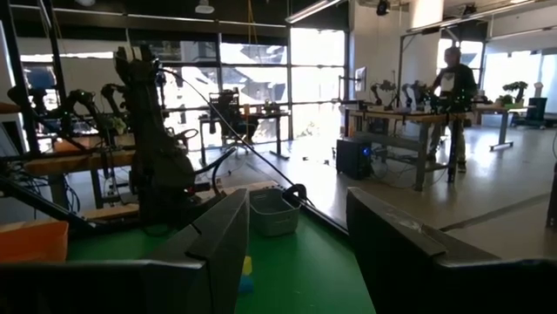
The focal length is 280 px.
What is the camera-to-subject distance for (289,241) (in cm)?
48.0

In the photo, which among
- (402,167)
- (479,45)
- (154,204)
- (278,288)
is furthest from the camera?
(479,45)

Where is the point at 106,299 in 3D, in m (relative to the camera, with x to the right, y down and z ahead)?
(-0.021, 0.018, 0.034)

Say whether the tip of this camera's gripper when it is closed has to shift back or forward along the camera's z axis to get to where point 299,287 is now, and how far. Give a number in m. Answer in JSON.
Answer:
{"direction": "forward", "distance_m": 0.271}

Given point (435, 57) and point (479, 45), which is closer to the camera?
point (435, 57)

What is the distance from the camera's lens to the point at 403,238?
6.8 centimetres

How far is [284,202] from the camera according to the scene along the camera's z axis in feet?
1.838

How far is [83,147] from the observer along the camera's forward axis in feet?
2.279

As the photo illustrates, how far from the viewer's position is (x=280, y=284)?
38.5 cm

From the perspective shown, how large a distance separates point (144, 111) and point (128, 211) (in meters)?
0.180

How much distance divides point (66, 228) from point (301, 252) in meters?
0.347

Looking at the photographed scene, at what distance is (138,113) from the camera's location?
18.64 inches

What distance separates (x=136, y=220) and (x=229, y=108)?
3.235ft

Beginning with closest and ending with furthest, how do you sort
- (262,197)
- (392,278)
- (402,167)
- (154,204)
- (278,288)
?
(392,278)
(278,288)
(154,204)
(262,197)
(402,167)

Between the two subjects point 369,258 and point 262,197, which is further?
point 262,197

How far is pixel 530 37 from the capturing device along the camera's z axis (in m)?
2.284

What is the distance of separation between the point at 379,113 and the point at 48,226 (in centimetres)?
145.6

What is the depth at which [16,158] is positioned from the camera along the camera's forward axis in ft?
2.078

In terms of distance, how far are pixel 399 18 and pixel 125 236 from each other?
99.10 inches

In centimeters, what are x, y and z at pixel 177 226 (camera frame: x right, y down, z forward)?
(-16.4, 12.2, 47.2)

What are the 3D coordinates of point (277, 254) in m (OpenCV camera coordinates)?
(0.005, 0.160, 0.447)

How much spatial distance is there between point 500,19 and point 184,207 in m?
3.132

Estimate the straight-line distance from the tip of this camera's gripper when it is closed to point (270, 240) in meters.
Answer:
0.395

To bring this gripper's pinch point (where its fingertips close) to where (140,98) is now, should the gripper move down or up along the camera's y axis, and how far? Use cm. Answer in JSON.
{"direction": "up", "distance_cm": 11.3}

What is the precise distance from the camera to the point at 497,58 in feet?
7.981

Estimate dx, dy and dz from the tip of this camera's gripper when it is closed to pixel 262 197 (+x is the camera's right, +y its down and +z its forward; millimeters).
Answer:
(-35, 70, 461)

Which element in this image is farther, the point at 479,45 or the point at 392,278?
the point at 479,45
